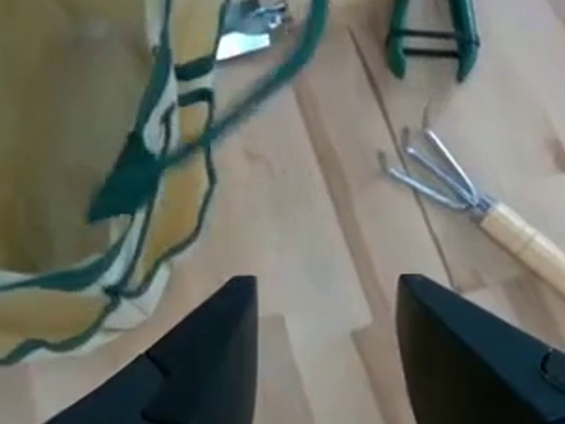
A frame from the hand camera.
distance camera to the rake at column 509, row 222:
311 mm
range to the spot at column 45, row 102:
356 mm
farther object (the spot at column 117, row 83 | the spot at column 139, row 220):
the spot at column 117, row 83
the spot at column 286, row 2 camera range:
360 mm
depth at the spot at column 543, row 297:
314 mm
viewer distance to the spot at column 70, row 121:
352 mm
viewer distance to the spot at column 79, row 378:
316 mm
